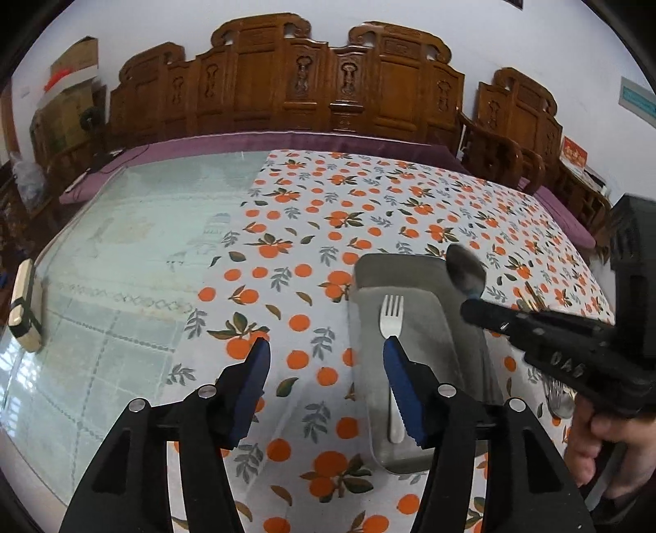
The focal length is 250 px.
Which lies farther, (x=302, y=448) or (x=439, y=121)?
(x=439, y=121)

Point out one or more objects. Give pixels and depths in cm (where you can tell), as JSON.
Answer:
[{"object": "grey tray", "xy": [394, 260], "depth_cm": 26.7}, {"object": "white fork", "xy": [392, 316], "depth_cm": 25.9}, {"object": "small beige box", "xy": [25, 308]}, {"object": "carved wooden bench", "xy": [287, 82], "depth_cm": 93.8}, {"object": "metal spoon", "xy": [465, 273], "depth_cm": 15.4}]

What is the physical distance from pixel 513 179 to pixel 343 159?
60.5cm

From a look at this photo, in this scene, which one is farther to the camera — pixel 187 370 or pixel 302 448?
pixel 187 370

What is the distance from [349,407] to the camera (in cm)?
20.6

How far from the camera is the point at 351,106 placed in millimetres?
1004

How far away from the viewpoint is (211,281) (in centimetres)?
28.8

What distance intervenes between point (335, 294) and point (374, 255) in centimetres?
6.5

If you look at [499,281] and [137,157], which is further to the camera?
[137,157]

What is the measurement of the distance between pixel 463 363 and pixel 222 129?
138.1cm

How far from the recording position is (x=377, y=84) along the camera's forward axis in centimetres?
93.2

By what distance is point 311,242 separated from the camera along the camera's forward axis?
34.6 cm

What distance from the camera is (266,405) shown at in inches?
7.92

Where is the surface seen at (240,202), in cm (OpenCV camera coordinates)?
(-15.2, -13.4, 41.0)

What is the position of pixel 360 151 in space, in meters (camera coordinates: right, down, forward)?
(0.131, -0.512, 0.913)

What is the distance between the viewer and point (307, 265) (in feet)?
1.04

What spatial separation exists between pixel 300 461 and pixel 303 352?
0.348 feet

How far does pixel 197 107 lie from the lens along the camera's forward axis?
981 mm
